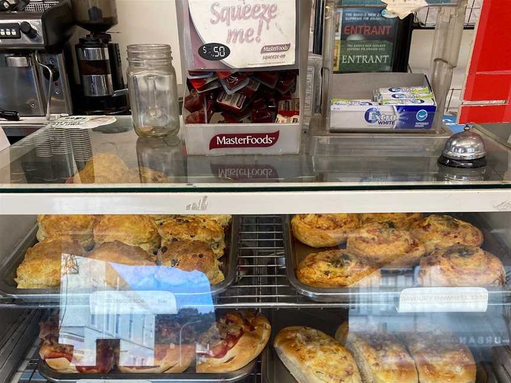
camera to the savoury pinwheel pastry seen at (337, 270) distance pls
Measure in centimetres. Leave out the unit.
79.7

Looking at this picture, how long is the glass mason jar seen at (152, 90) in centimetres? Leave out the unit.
11.5

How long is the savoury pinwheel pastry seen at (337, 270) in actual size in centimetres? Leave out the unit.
10.8

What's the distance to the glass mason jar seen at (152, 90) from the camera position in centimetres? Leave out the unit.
75.6

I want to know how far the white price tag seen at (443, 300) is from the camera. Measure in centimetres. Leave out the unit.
77.5

